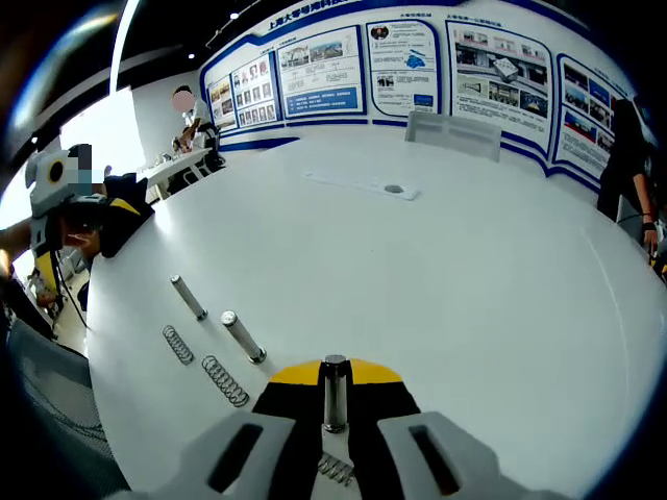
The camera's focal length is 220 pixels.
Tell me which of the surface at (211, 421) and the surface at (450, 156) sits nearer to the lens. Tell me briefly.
The surface at (211, 421) is nearer the lens.

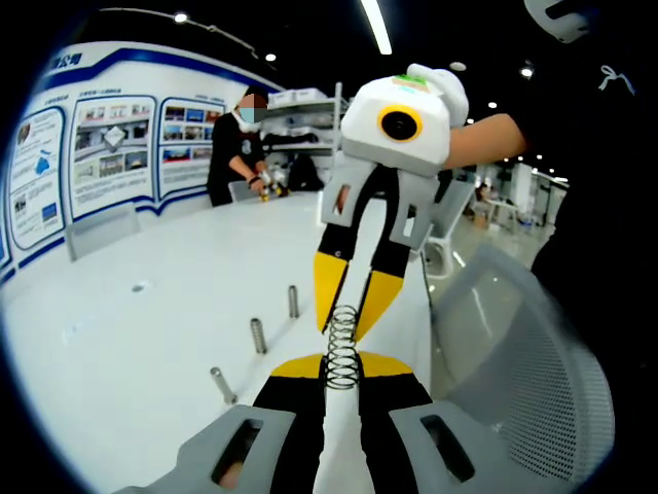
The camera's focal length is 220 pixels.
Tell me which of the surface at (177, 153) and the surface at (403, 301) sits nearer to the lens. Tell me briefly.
The surface at (403, 301) is nearer the lens.

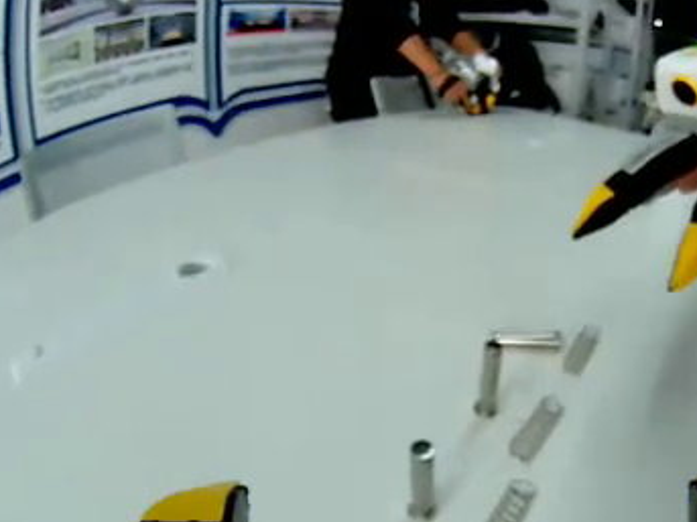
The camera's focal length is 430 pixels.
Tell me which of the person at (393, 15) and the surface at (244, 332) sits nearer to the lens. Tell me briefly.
The surface at (244, 332) is nearer the lens.

